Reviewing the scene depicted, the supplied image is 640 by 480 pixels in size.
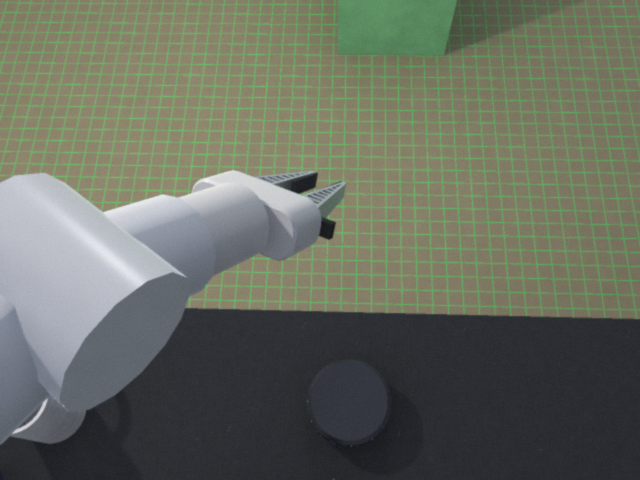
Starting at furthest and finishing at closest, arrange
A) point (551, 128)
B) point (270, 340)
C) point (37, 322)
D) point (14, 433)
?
point (551, 128) → point (270, 340) → point (14, 433) → point (37, 322)

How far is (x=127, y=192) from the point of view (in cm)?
172.0

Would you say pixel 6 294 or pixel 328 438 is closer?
pixel 6 294

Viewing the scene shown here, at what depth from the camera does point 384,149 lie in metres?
1.750

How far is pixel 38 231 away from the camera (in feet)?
0.839

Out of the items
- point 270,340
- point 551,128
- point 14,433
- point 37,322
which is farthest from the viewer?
point 551,128

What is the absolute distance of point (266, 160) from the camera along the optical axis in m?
1.747

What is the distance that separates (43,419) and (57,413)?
21 millimetres

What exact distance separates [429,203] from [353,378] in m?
1.099

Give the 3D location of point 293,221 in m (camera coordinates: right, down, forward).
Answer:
(-0.016, -0.011, 0.370)

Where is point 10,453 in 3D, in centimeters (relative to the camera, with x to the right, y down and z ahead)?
(-32.2, 22.2, 65.6)

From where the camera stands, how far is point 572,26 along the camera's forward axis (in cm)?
189.3

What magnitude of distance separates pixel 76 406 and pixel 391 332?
1.530 ft

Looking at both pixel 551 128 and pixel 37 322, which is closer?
pixel 37 322

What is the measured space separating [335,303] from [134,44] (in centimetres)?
101.6

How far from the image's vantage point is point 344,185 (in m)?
0.467

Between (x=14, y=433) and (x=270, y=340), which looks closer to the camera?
(x=14, y=433)

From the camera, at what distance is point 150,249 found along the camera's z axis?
0.943 feet

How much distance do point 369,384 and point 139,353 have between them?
0.386 m

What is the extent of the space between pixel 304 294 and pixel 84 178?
27.48 inches

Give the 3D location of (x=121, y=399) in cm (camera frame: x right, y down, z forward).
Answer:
(-21.2, 17.0, 67.4)

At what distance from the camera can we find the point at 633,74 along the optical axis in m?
1.822

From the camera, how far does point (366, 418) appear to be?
0.626m
